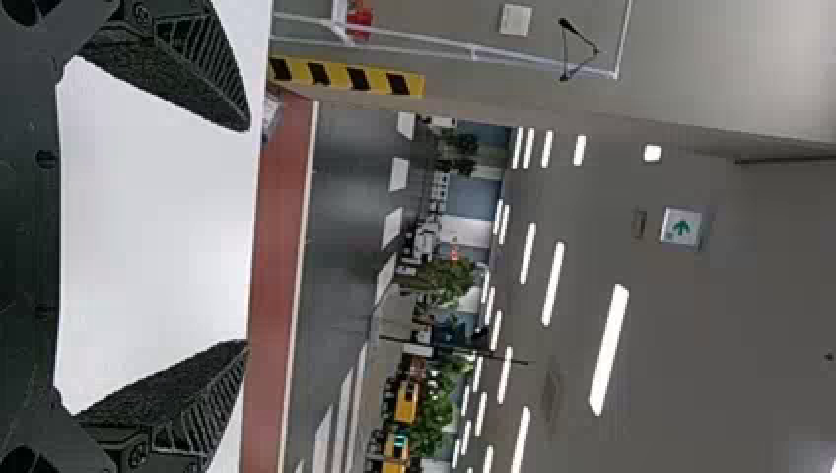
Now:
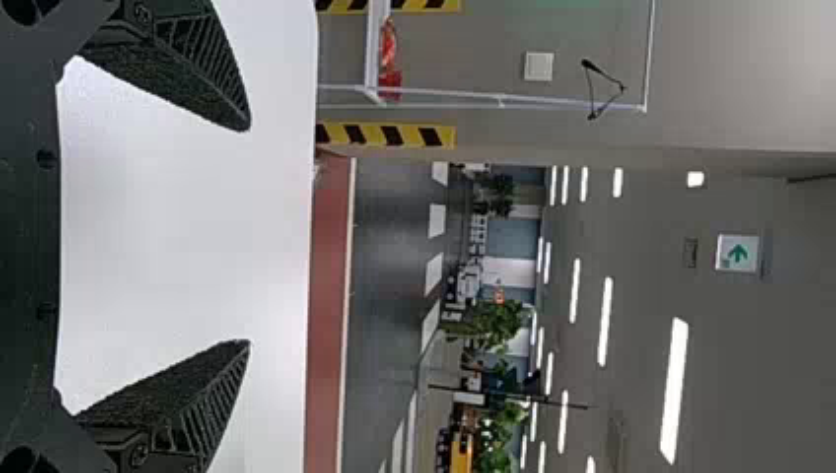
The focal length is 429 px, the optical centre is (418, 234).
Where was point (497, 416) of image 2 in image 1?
[444, 368]
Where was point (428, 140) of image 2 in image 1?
[396, 88]
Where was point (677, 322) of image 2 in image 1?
[618, 288]
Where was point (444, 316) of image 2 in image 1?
[399, 270]
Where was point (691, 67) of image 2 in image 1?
[664, 38]
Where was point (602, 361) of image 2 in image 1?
[546, 321]
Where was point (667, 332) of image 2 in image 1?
[607, 297]
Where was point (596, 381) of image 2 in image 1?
[539, 339]
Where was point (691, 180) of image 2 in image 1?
[648, 153]
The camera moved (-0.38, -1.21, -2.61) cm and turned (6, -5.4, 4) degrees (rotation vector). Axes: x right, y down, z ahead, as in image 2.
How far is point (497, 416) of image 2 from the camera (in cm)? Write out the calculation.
In image 1: (444, 368)
Lens distortion: small
Without the rotation = (444, 368) rotated by (-6, 5.4, -4) degrees = (498, 417)
Disparity in x = 498 - 497 = 1 px, too small to triangulate
Depth: about 1178.0 cm
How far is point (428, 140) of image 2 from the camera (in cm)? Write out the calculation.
In image 1: (396, 88)
Lens distortion: small
Without the rotation = (396, 88) rotated by (-6, 5.4, -4) degrees = (428, 137)
Disparity in y = 137 - 140 = -3 px, too small to triangulate
Depth: about 203.7 cm
